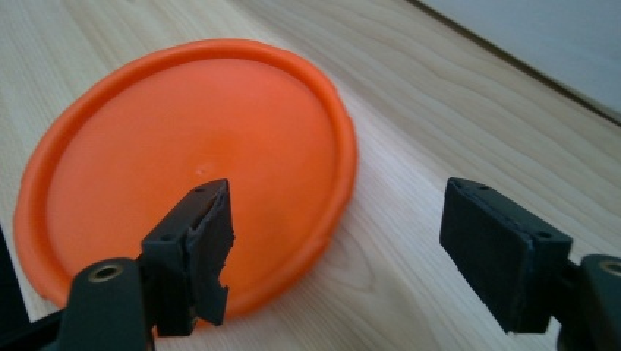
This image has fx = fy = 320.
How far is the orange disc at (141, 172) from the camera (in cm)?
15.3
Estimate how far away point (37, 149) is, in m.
0.155
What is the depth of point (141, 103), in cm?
17.3
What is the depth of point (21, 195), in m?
0.143
